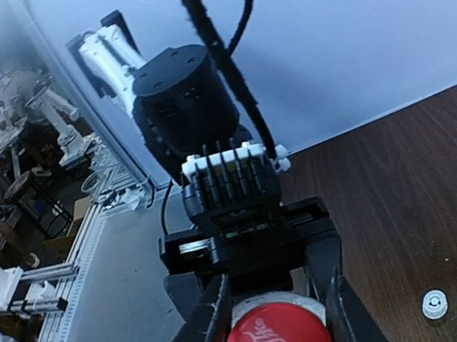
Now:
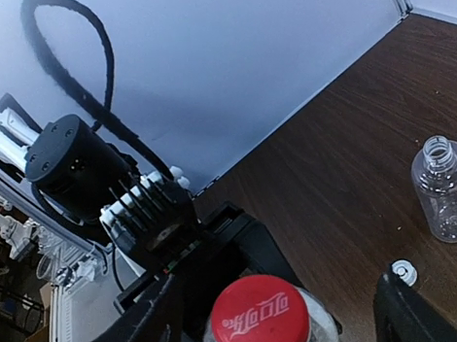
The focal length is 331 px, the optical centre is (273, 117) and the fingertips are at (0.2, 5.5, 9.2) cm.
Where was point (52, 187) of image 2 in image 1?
[159, 107]
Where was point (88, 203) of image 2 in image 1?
[185, 136]
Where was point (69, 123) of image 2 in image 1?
[194, 52]
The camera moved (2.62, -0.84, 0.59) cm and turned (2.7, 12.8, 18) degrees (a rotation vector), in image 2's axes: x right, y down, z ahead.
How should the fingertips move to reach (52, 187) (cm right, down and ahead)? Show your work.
Match in image 1: (159, 107)
Lens distortion: too large to triangulate
Depth by eye ≈ 17.2 cm
Right of the camera ≈ -13.8 cm
Down from the camera ≈ 4.3 cm
Offset = (right, down, depth) - fingertips = (-13.8, 4.3, 17.2) - (0.2, 5.5, 9.2) = (-14.0, -1.2, 8.0) cm
Is that point where the fingertips would close? no
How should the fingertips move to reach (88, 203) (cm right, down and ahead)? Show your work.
Match in image 1: (185, 136)
Lens distortion: too large to triangulate
Depth by eye ≈ 18.7 cm
Right of the camera ≈ -12.0 cm
Down from the camera ≈ 5.6 cm
Offset = (right, down, depth) - fingertips = (-12.0, 5.6, 18.7) - (0.2, 5.5, 9.2) = (-12.2, 0.1, 9.5) cm
Is that point where the fingertips would close? no
